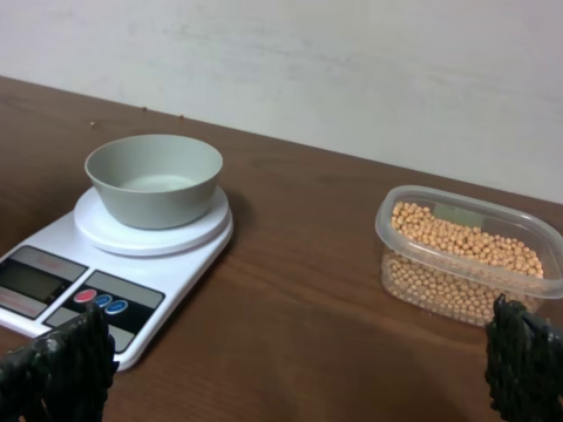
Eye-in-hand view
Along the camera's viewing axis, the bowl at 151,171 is 39 centimeters out.
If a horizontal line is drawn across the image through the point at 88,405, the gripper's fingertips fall above it.
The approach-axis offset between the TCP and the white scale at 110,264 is 19 centimeters.
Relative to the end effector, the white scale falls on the left.
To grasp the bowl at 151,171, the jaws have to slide left.
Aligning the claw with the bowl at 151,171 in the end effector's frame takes 15 centimeters left and 6 centimeters down.
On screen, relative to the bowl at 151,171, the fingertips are lower.
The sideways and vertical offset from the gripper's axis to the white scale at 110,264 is 15 centimeters left and 10 centimeters down.
